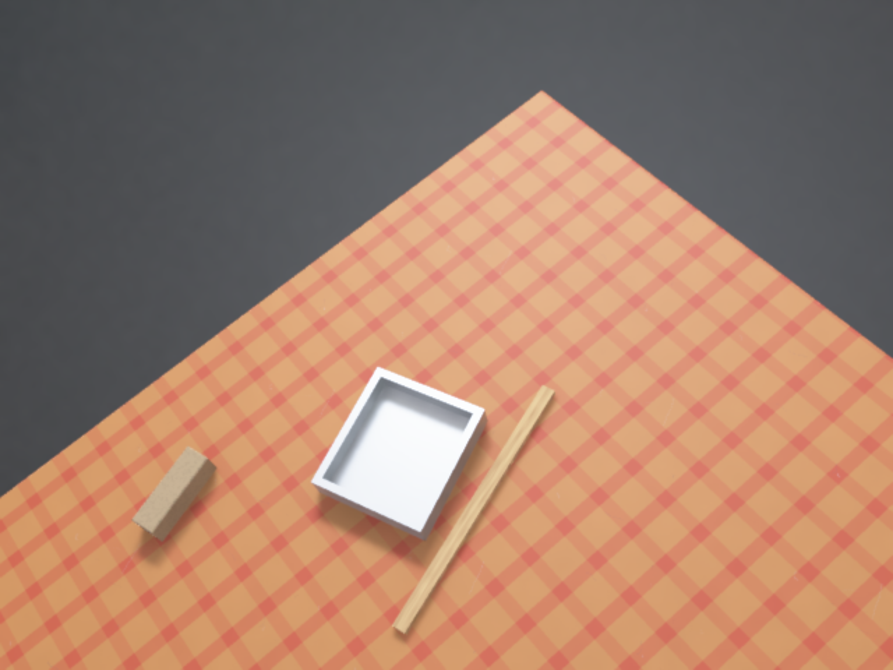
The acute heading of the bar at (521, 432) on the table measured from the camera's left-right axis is 57°.
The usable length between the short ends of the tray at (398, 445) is 7.6 cm.
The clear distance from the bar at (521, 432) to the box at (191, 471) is 15.9 cm.
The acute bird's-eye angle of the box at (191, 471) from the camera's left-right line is 57°.
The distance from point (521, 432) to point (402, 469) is 7.8 cm.
